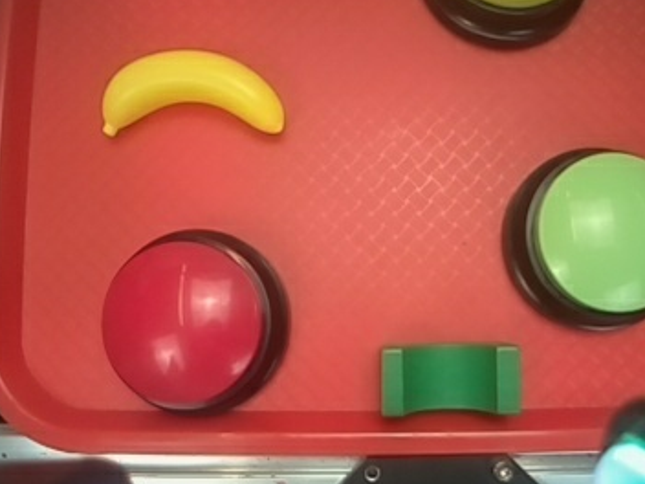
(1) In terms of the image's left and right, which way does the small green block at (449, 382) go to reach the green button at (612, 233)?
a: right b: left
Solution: a
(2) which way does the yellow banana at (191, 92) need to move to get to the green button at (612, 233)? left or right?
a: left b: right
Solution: b
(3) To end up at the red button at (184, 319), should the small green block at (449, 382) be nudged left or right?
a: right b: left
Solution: b
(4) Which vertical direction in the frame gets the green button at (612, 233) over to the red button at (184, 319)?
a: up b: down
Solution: b
